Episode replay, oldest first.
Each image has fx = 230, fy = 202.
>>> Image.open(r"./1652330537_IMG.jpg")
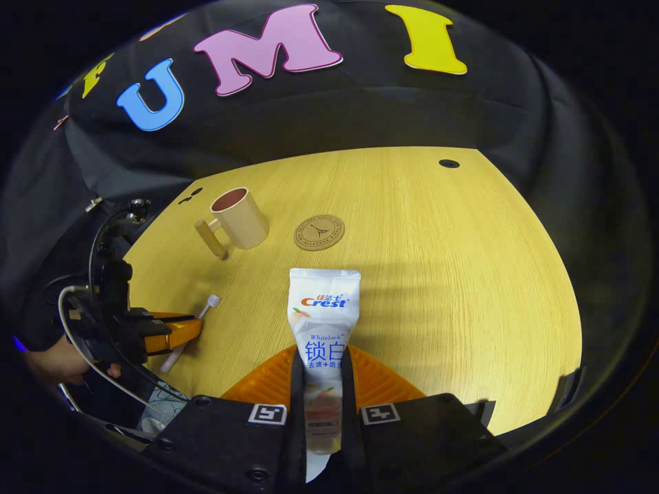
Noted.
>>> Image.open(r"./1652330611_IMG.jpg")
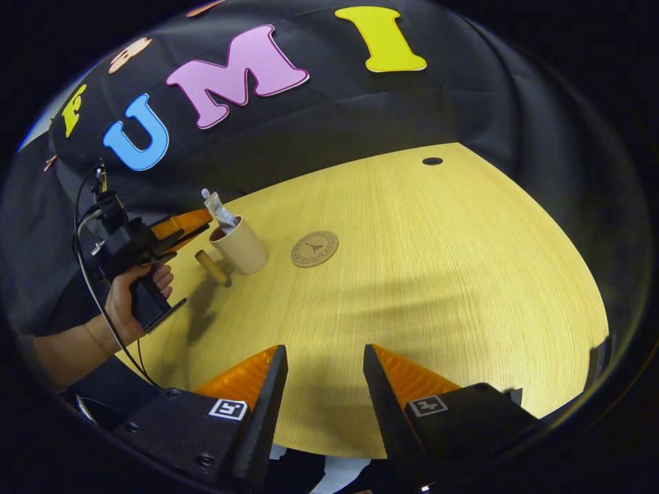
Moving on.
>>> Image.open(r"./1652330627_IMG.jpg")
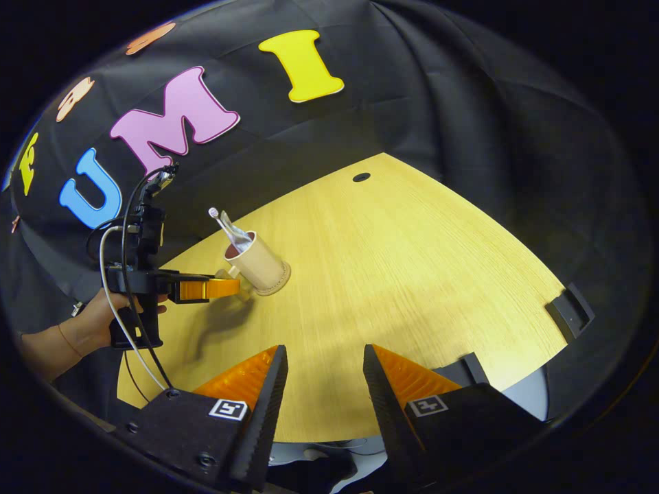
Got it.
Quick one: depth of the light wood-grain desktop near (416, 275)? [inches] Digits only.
11.6
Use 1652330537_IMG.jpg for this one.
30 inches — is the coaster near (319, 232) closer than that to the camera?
Yes
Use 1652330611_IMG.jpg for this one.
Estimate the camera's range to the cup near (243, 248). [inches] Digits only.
14.8
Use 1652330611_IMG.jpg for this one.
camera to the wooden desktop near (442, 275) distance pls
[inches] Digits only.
9.7
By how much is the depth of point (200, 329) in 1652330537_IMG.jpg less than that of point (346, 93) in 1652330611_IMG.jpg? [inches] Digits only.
6.5
